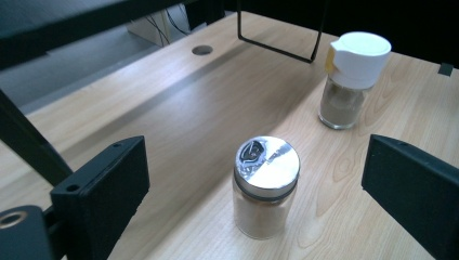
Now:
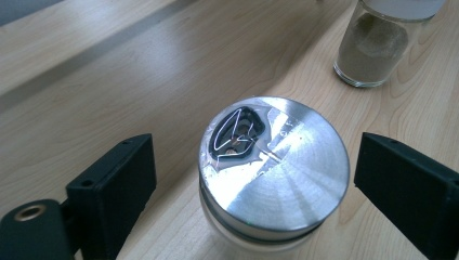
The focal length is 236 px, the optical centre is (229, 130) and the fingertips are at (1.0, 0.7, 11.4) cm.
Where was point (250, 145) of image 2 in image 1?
[257, 157]
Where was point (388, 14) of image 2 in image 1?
[345, 86]
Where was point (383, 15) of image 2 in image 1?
[342, 86]
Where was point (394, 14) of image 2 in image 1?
[348, 86]
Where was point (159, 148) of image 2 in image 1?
[198, 168]
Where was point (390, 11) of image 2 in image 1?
[345, 83]
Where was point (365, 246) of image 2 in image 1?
[331, 229]
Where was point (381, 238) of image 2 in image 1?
[342, 225]
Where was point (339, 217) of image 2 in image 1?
[316, 211]
